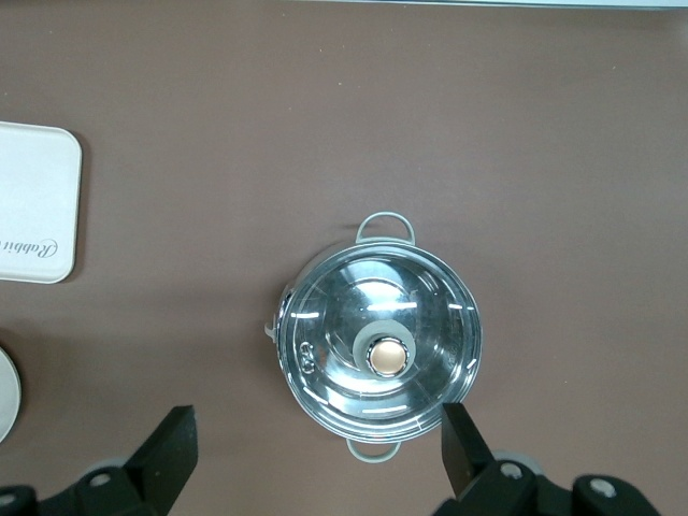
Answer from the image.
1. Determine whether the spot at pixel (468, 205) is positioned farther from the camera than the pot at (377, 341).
yes
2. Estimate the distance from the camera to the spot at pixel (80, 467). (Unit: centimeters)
60.7 centimetres
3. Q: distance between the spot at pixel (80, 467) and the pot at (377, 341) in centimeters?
50.6 centimetres
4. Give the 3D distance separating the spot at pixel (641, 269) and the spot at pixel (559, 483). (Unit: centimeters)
35.7 centimetres
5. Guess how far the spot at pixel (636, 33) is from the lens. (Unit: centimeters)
62.2 centimetres
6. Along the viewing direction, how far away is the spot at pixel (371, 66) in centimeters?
60.5 centimetres
